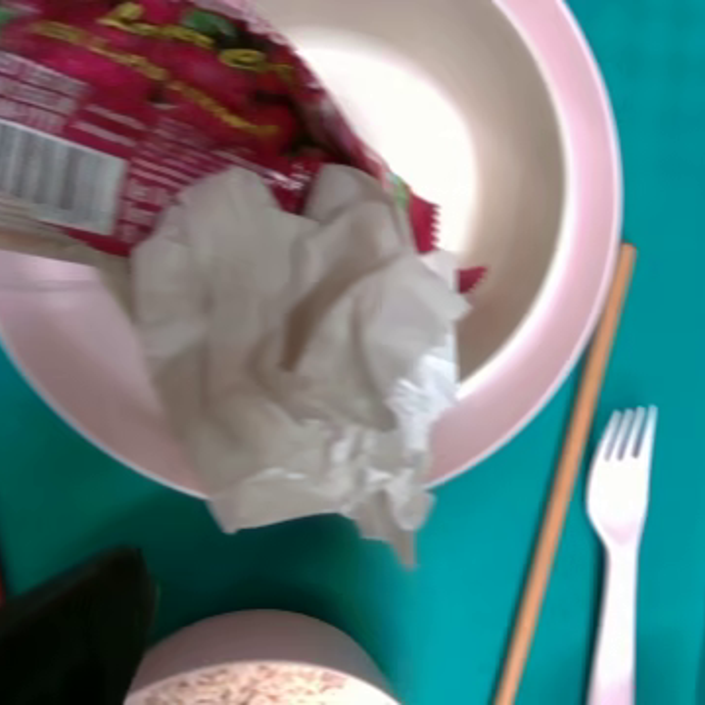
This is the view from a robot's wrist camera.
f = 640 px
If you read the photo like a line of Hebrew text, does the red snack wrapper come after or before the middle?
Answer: after
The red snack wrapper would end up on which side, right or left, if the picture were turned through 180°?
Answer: right
